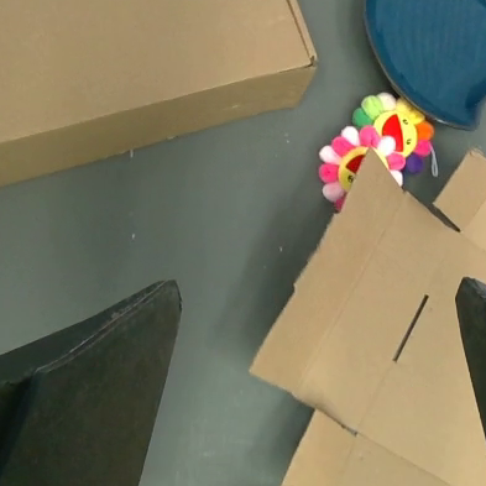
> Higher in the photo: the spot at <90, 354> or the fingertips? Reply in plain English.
The fingertips are higher in the photo.
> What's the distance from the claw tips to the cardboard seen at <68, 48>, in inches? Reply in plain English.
The cardboard seen at <68, 48> lies roughly 8.9 inches from the fingertips.
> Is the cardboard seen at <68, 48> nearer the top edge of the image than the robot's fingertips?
Yes.
